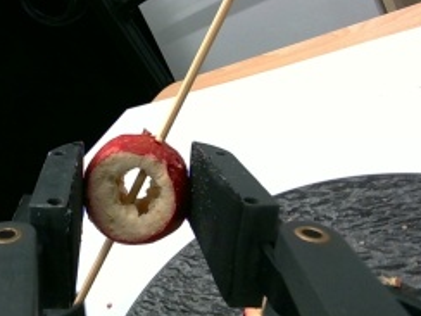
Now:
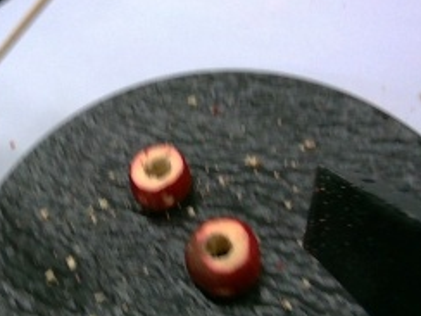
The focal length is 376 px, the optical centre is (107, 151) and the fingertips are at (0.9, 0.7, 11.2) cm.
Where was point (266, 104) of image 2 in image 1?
[379, 211]
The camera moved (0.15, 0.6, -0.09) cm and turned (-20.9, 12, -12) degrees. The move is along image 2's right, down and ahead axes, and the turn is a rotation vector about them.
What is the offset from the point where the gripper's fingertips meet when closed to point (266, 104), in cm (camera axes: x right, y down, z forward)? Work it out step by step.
In image 1: (379, 211)
Lens distortion: small, but the shift is too small to rely on once the turn is undone
Estimated depth ~ 19.4 cm
Right of the camera = (x - centre x) * depth / focal length = (266 - 107) * 19.4 / 376 = 8.2 cm
Down from the camera = (y - centre y) * depth / focal length = (104 - 151) * 19.4 / 376 = -2.4 cm
Offset = (right, down, depth) - fingertips = (8.2, -2.4, 19.4) - (0.9, 0.7, 11.2) = (7.3, -3.1, 8.2) cm
Between the fingers? no
